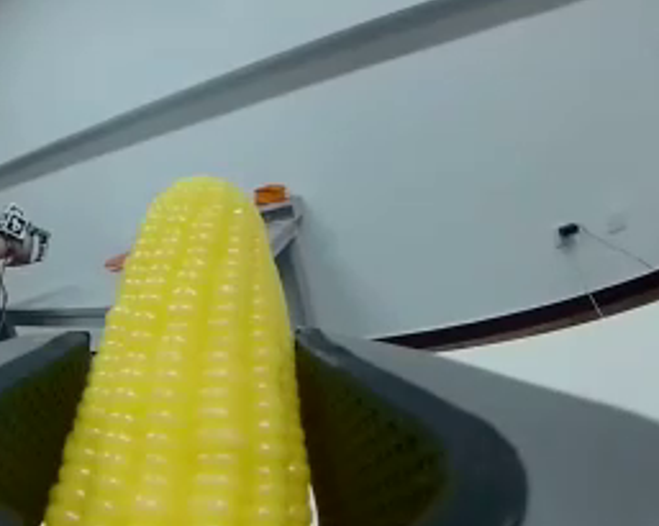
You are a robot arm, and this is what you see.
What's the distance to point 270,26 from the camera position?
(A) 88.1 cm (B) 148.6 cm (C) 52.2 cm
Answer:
(B) 148.6 cm
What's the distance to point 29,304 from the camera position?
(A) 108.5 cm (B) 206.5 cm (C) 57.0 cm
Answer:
(A) 108.5 cm
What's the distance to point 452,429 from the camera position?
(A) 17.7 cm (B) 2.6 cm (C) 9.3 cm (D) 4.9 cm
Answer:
(C) 9.3 cm
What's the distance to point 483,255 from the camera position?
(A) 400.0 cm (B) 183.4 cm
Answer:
(B) 183.4 cm
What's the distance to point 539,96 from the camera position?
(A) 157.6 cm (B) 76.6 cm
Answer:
(A) 157.6 cm
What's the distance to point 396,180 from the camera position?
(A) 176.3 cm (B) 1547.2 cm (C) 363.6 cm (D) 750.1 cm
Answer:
(A) 176.3 cm
